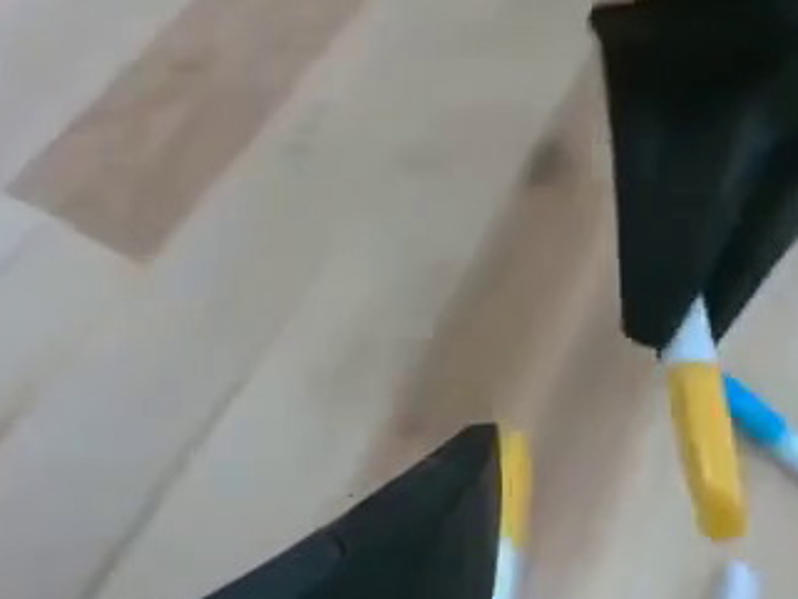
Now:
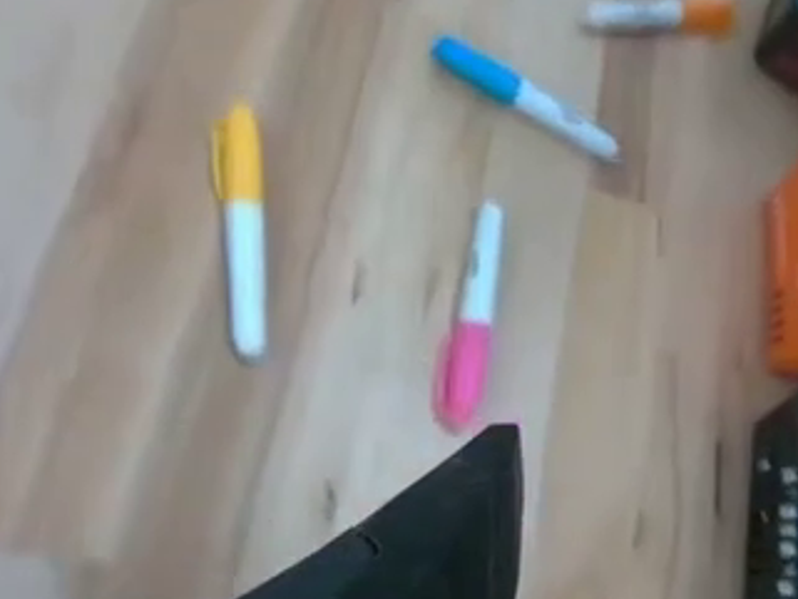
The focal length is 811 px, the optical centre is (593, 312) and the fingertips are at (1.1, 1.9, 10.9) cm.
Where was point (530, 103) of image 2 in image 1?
[789, 447]
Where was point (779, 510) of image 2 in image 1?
out of view
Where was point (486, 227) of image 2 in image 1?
[733, 597]
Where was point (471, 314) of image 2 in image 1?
out of view
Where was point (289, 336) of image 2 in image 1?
out of view
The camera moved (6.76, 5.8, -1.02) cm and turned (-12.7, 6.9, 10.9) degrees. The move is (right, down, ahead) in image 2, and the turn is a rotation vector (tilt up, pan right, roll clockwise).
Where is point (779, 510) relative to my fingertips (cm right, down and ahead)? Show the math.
In image 1: out of view, so can't triangulate
Estimated depth ~ 30.9 cm
Right of the camera = (x - centre x) * depth / focal length = (779 - 593) * 30.9 / 811 = 7.1 cm
Down from the camera = (y - centre y) * depth / focal length = (510 - 312) * 30.9 / 811 = 7.5 cm
From the fingertips = (right, down, depth) - fingertips = (7.1, 7.5, 30.9) - (1.1, 1.9, 10.9) = (6.0, 5.6, 20.0) cm
If I closed now, would that point be between the fingertips? no
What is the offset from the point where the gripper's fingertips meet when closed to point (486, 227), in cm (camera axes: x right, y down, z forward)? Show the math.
In image 1: (733, 597)
Lens distortion: small
Corrected for the turn = (733, 597) rotated by (12.7, -6.9, -10.9) degrees = (662, 385)
Disparity in x = 662 - 486 = 176 px
Pixels from centre = 662 - 593 = 69 px
Depth = (focal length * move right - pixels from centre * move ahead) / disparity = (811 * 6.76 - 69 * (-1.02)) / 176 = (5482.36 - (-70.38)) / 176 = 5552.74 / 176 = 31.5 cm
Right of the camera = (x - centre x) * depth / focal length = (486 - 593) * 31.5 / 811 = -4.2 cm
Down from the camera = (y - centre y) * depth / focal length = (227 - 312) * 31.5 / 811 = -3.3 cm
From the fingertips = (right, down, depth) - fingertips = (-4.2, -3.3, 31.5) - (1.1, 1.9, 10.9) = (-5.3, -5.2, 20.6) cm
If I closed now, would that point be between the fingertips? no
